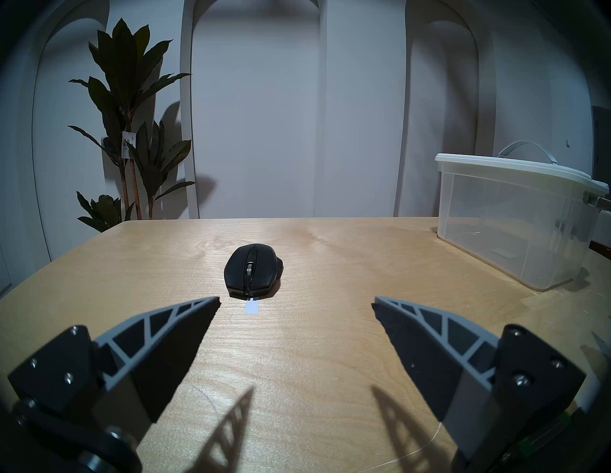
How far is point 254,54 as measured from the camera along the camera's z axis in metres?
1.282

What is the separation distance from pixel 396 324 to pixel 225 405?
123 mm

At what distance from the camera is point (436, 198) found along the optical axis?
5.852ft

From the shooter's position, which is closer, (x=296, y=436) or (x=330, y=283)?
(x=296, y=436)

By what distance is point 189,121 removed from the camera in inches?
51.27

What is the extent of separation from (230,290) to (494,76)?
2.273 meters

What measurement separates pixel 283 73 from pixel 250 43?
0.919 feet

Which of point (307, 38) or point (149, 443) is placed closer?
point (149, 443)

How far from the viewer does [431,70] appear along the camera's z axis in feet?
4.849

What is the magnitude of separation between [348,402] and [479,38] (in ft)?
8.304

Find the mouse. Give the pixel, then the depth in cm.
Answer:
(252, 271), 26.0 cm

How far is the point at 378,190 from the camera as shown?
1478 millimetres

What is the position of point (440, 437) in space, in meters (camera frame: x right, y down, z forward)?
(0.080, 0.119, 0.111)

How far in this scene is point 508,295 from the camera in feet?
0.847

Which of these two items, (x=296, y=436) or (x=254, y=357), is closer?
(x=296, y=436)

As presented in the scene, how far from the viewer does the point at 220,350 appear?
0.181m

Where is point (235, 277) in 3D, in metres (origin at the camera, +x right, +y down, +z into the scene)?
(-0.077, 0.045, 0.254)

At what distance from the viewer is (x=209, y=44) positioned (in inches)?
48.10
